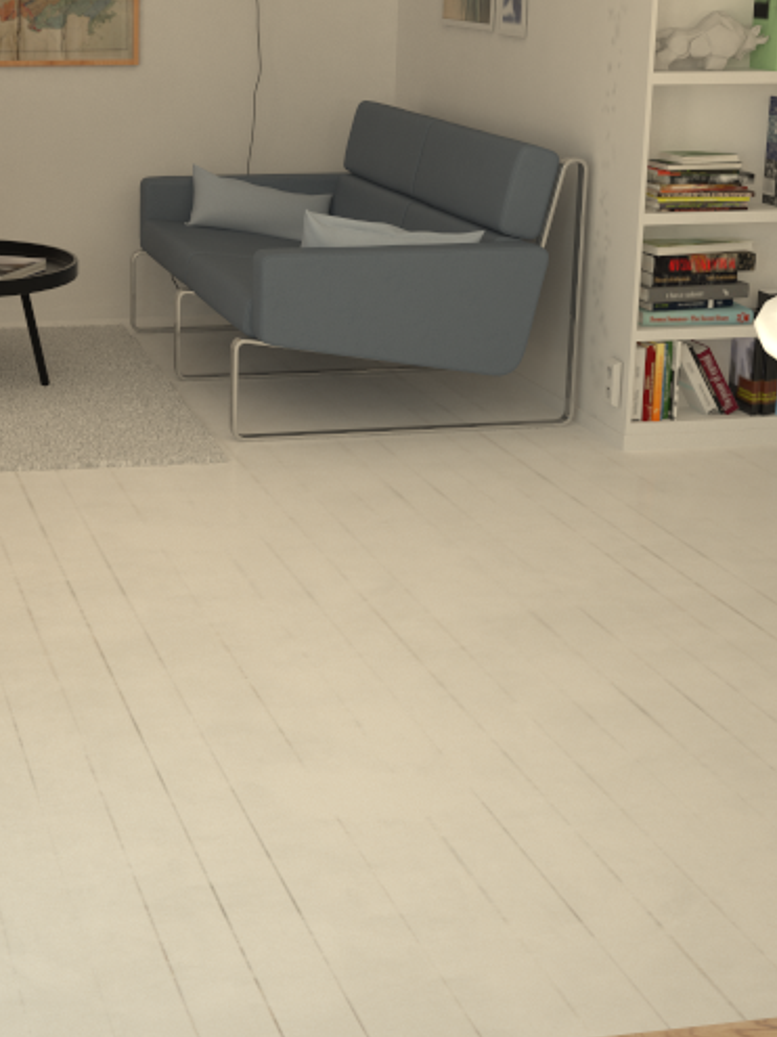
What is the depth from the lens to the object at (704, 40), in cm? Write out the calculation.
Edge pixels: (657, 38), (766, 38)
True size across the line of sight: about 27.9 cm
Apparent size = 766 - 657 = 109 px
Focal length: about 1860 px
Depth = focal length * true size / apparent size = 1860 * 27.9 / 109 = 476.1 cm
